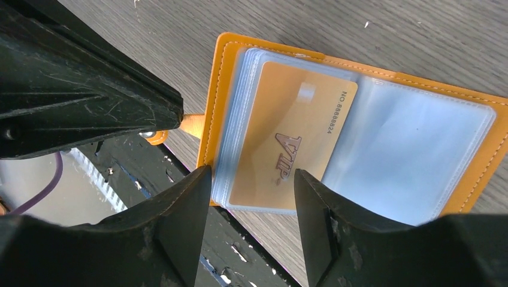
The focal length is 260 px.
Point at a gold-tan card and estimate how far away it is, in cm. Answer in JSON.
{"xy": [304, 98], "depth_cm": 13.3}
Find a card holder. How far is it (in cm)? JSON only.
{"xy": [401, 159], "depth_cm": 13.6}
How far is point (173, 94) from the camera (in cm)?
13.1
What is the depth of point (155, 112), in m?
0.125
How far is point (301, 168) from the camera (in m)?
0.152
